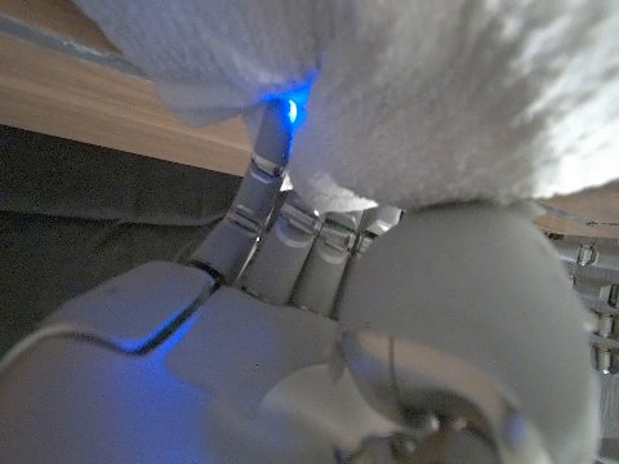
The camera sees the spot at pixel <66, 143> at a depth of 340 mm.
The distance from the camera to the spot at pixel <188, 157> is 346 mm.
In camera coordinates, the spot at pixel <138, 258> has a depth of 372 mm.
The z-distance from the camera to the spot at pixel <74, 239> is 346 mm.
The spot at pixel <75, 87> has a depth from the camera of 177 mm.
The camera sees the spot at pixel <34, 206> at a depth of 332 mm.
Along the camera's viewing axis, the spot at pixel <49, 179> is 336 mm out.
